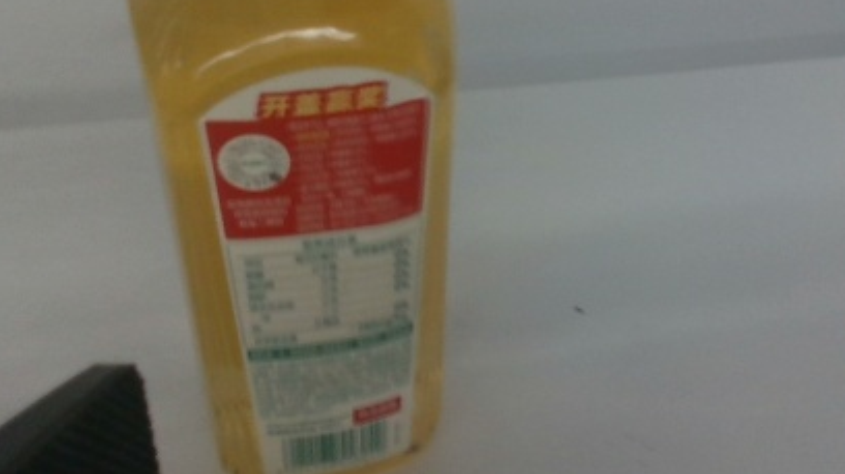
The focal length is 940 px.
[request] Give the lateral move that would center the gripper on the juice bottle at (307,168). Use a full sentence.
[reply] To line the gripper up with the juice bottle at (307,168), it needs to move 38 millimeters left.
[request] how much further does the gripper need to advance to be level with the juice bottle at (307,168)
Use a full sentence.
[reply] Along the gripper's pointing direction, the juice bottle at (307,168) lies ahead of the fingertips by 71 millimeters.
